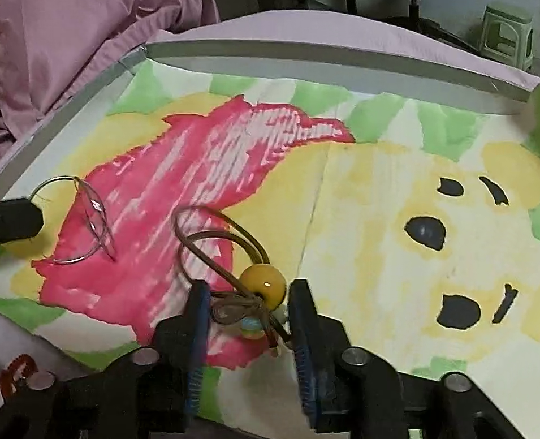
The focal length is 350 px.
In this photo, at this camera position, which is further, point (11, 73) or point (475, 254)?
point (11, 73)

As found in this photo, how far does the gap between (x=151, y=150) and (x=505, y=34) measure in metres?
1.76

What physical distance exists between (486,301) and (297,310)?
0.334 feet

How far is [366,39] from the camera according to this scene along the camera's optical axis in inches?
13.23

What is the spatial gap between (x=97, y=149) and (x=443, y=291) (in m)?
0.24

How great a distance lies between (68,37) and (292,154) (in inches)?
24.86

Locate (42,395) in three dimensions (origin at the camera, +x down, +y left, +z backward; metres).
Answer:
(0.041, 0.050, -0.059)

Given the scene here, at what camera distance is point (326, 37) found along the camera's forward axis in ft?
1.13

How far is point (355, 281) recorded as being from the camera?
151 mm

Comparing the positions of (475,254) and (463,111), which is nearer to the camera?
(475,254)

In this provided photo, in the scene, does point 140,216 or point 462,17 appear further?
point 462,17

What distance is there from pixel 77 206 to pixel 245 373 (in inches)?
5.73

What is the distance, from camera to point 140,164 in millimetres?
213

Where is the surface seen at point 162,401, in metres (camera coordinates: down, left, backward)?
(0.042, 0.024, -0.070)

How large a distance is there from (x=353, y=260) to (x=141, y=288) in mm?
100

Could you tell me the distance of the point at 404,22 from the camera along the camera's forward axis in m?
1.40

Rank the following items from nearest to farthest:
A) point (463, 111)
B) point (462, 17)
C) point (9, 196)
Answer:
point (9, 196), point (463, 111), point (462, 17)

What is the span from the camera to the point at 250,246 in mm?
167

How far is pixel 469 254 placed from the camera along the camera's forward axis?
6.08 inches

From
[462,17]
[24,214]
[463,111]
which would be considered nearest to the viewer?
[24,214]

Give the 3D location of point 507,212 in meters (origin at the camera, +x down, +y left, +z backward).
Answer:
(-0.002, -0.139, -0.168)

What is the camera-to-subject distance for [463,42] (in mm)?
1388

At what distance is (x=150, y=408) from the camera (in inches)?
2.65
